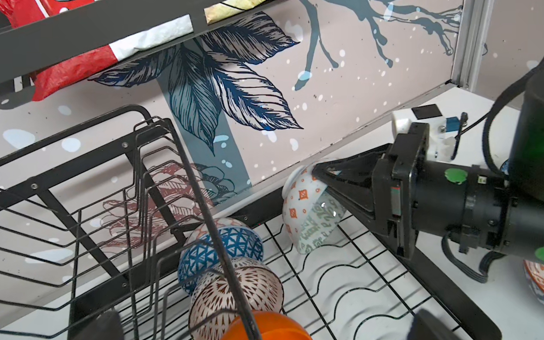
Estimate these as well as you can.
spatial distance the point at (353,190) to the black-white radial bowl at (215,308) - 7.3 in.
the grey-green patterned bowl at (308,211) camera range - 12.0 in.
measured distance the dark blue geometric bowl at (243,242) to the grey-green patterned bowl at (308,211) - 4.4 in.
